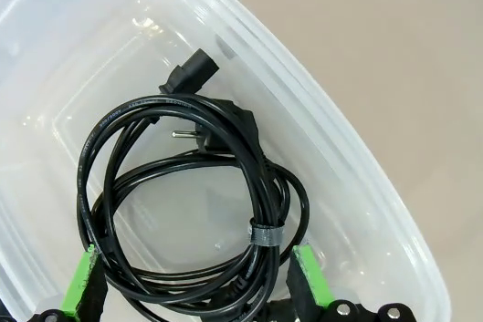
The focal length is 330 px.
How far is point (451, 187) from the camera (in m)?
0.212
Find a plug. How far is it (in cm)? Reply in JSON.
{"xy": [189, 77], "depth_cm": 21.9}
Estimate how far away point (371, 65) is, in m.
0.225
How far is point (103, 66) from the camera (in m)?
0.271
